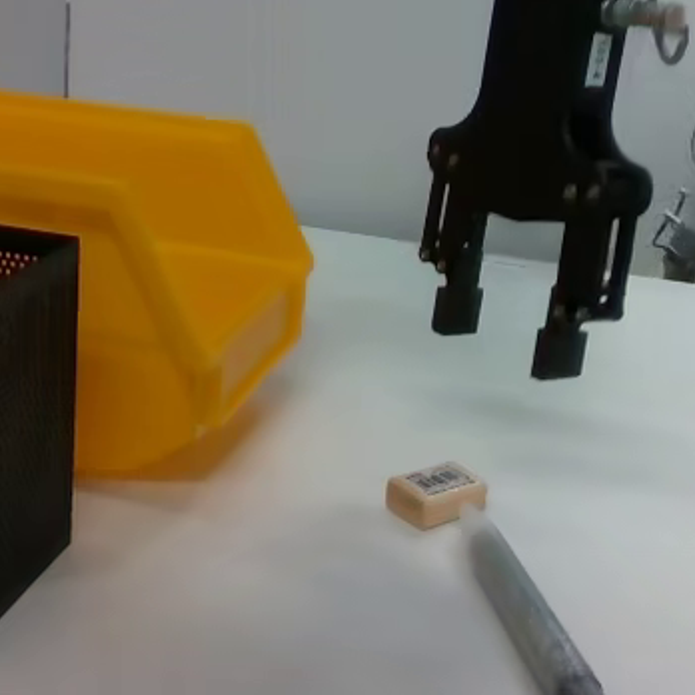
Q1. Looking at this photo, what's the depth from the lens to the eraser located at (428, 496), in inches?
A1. I'd say 17.7 inches.

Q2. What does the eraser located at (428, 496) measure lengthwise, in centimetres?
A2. About 3.8 centimetres.

